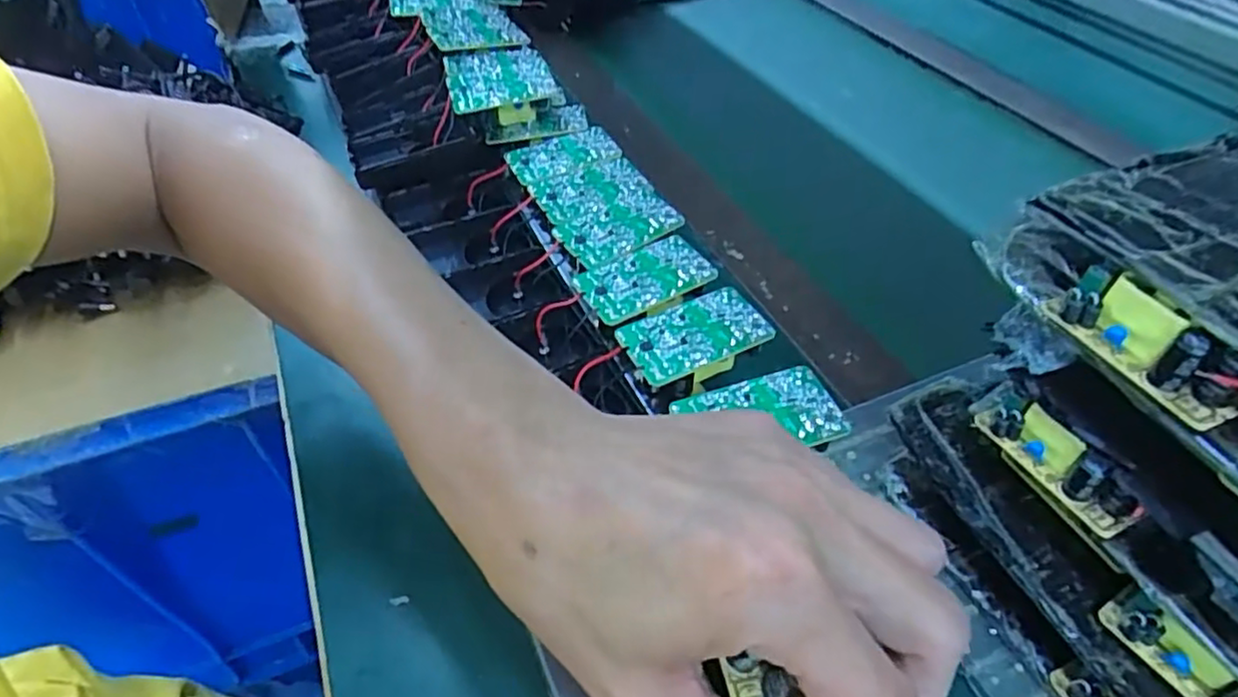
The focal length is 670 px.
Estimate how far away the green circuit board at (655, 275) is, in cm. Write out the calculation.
Endpoints: (587, 304), (700, 254)
Real span ≈ 6.0 cm
Span in the image = √((700 - 587)² + (304 - 254)²) = 124 px
Distance from the camera = focal length × real span / span in the image = 670 × 6.0 / 124 = 32.4 cm
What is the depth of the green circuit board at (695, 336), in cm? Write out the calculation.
Endpoints: (630, 360), (755, 308)
Real span ≈ 6.0 cm
Span in the image = √((755 - 630)² + (360 - 308)²) = 135 px
Distance from the camera = focal length × real span / span in the image = 670 × 6.0 / 135 = 29.8 cm
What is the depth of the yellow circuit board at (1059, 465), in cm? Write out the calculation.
Endpoints: (994, 398), (1135, 522)
Real span ≈ 7.3 cm
Span in the image = √((1135 - 994)² + (522 - 398)²) = 188 px
Distance from the camera = focal length × real span / span in the image = 670 × 7.3 / 188 = 26.0 cm
